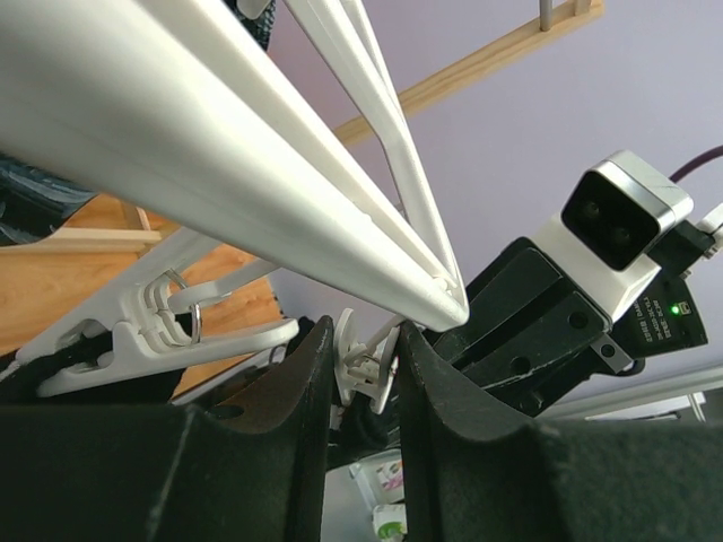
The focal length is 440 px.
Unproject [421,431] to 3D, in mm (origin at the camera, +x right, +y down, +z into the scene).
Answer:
(10, 30, 84)

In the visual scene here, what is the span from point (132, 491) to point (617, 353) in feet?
0.71

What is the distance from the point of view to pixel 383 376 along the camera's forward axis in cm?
14.9

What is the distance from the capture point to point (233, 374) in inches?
25.84

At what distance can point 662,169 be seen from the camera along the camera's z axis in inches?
25.59

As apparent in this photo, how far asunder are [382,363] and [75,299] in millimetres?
480

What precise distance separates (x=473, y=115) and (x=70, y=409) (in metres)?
0.77

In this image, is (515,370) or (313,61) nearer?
(515,370)

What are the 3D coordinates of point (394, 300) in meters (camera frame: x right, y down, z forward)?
(0.007, 0.007, 0.116)

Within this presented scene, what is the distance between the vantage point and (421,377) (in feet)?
0.31

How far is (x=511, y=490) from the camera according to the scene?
44mm

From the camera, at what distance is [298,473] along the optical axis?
2.73 inches

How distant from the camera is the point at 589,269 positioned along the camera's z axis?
20.8 centimetres

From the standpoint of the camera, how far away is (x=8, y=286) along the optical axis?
434 millimetres

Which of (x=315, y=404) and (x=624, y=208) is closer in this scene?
(x=315, y=404)

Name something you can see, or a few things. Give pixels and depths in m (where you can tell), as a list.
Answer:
- hanger (170, 124)
- small white clip (367, 367): 0.152 m

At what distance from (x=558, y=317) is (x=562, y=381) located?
0.04 metres

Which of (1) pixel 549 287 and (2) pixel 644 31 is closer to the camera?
(1) pixel 549 287
